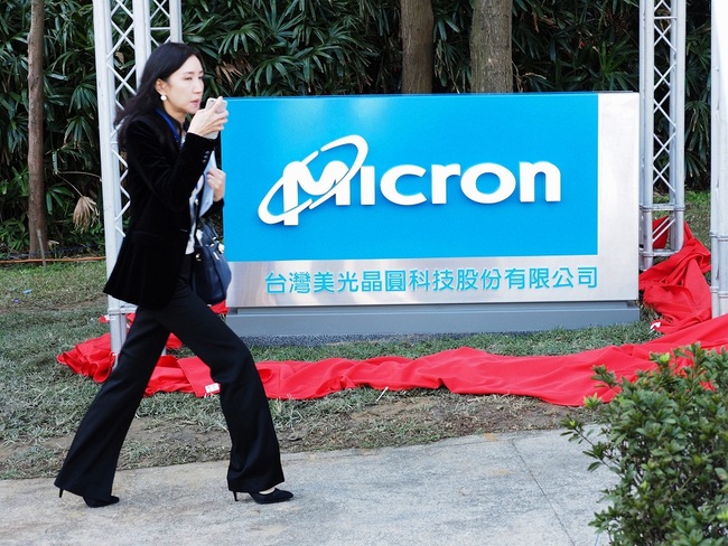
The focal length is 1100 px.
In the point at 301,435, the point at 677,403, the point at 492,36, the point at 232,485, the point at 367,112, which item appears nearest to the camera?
the point at 677,403

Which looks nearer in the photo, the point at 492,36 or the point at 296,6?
the point at 492,36

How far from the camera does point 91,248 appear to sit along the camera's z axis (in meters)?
13.2

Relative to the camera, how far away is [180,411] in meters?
5.76

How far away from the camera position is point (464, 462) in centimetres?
474

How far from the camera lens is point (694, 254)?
8.24 m

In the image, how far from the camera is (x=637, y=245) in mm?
7332

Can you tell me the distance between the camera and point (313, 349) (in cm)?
720

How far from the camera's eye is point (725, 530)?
2.64 metres

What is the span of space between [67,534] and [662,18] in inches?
243

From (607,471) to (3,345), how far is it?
471cm

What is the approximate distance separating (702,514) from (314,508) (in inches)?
81.5

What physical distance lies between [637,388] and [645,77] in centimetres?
615

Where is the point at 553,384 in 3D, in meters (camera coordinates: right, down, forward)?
(1.00, 0.59, 5.81)

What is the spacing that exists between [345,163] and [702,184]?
29.9 ft

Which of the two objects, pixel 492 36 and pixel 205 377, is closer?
pixel 205 377

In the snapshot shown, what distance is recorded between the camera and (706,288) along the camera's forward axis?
776 centimetres

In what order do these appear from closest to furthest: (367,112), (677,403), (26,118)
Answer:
(677,403), (367,112), (26,118)

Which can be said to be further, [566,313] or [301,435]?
[566,313]

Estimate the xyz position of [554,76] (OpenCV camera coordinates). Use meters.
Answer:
(2.41, -2.48, 13.84)

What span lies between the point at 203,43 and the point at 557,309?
6.72 m

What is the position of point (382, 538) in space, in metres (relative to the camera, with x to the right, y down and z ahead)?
(0.07, 0.94, 3.89)

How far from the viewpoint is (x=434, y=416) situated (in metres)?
5.48
